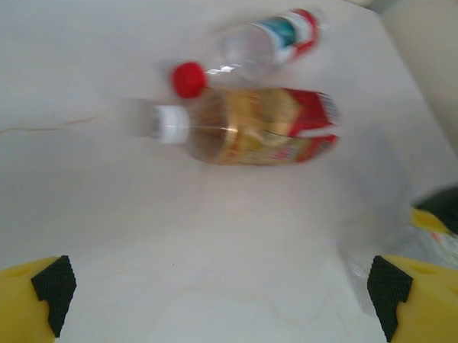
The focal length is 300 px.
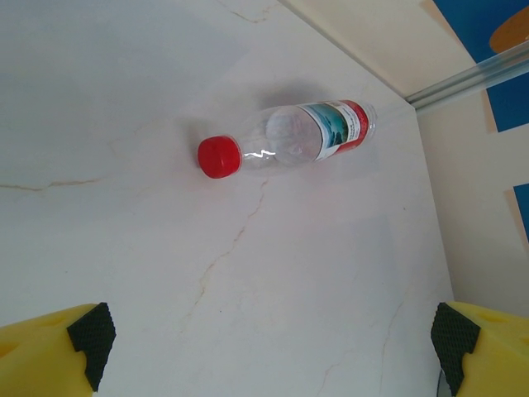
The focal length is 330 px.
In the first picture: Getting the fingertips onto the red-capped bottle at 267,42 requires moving 0.050m to the right, 0.048m up and 0.251m forward.
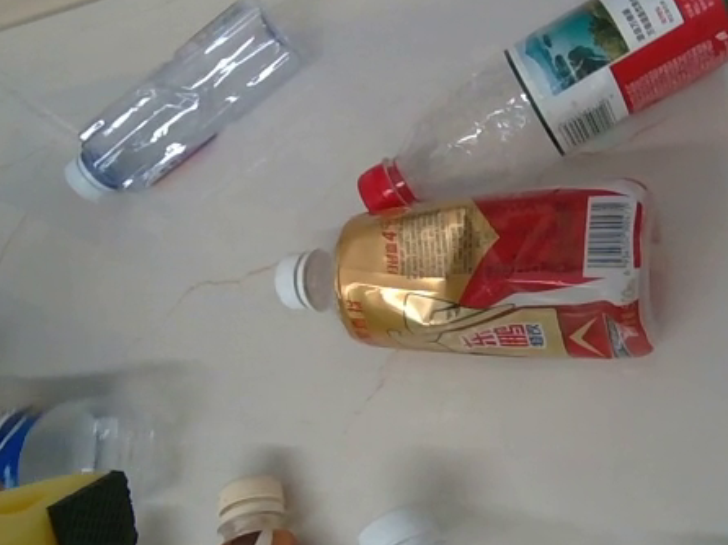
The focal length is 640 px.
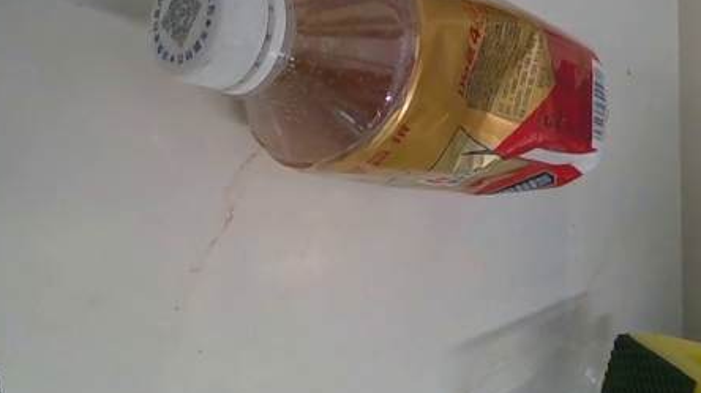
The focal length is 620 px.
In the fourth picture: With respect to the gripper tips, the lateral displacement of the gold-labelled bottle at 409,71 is 0.028m to the right.
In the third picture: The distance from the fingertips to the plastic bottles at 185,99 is 0.402m.
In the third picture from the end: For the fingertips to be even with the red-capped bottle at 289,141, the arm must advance 0.199m.
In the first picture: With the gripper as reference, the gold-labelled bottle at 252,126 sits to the right.
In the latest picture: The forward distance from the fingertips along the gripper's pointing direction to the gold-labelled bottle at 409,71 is 0.075m.
